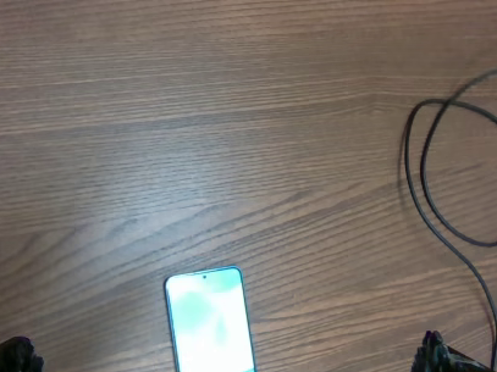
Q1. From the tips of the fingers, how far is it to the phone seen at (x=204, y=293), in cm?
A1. 28.7 centimeters.

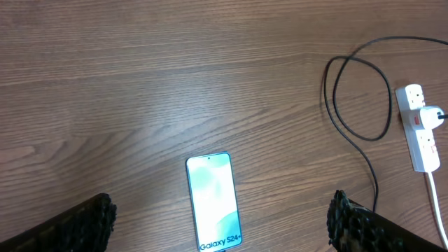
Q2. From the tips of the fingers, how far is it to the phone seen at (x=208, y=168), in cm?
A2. 28.7 centimeters.

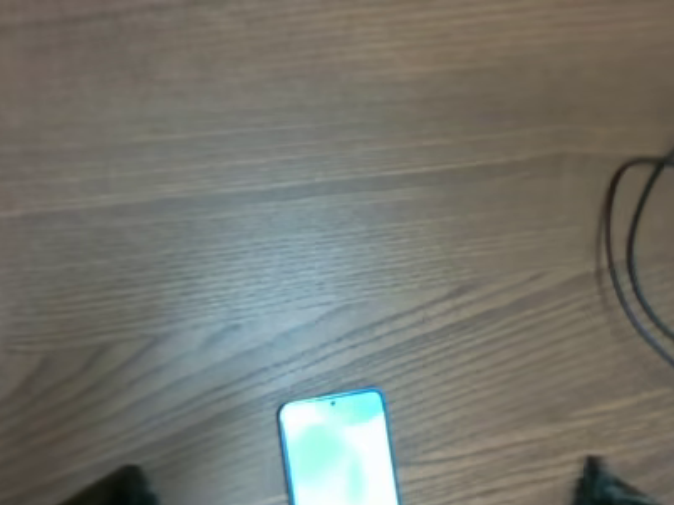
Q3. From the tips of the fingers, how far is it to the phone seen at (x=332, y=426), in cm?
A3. 28.9 centimeters.

